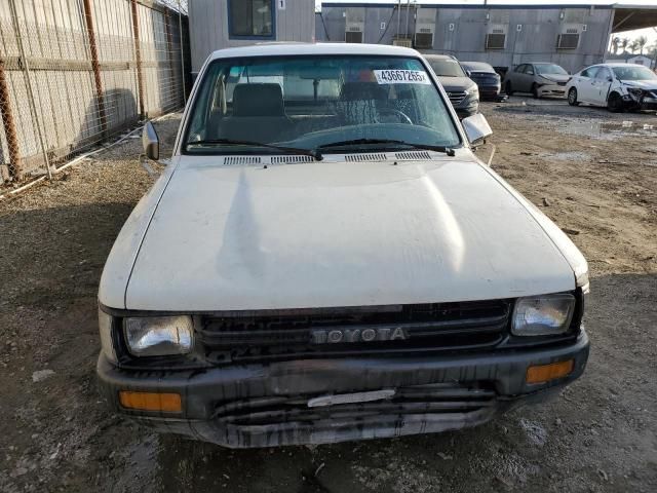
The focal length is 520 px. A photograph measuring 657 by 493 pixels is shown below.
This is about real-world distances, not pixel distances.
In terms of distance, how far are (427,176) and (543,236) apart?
738 mm

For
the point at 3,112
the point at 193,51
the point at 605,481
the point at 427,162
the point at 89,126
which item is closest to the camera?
the point at 605,481

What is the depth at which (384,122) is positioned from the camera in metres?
3.08

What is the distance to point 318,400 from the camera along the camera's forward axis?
1845 mm

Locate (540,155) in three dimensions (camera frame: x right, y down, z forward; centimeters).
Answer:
(370, -159, 902)

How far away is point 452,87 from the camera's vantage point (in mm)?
11102

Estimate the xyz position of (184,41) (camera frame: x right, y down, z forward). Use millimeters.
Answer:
(-4108, -5834, 14727)

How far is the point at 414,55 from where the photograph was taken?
3449 mm

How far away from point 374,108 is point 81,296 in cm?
244

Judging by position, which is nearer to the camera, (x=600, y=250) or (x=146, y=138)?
(x=146, y=138)

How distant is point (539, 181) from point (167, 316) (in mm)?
6521

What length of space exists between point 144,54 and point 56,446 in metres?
10.5

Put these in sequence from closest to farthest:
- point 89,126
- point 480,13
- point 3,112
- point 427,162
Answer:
1. point 427,162
2. point 3,112
3. point 89,126
4. point 480,13

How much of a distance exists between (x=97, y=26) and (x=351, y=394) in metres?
8.71

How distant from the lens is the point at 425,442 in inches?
94.2

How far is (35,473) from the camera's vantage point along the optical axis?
7.14 ft

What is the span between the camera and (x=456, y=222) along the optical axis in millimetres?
2143

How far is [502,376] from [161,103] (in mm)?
12505

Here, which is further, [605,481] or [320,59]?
[320,59]

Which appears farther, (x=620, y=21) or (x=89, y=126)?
(x=620, y=21)

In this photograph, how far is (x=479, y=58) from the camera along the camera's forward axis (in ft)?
90.2

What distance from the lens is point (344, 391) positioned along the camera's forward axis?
184 centimetres

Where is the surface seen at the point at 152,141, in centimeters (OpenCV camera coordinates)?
(-108, -64, 317)
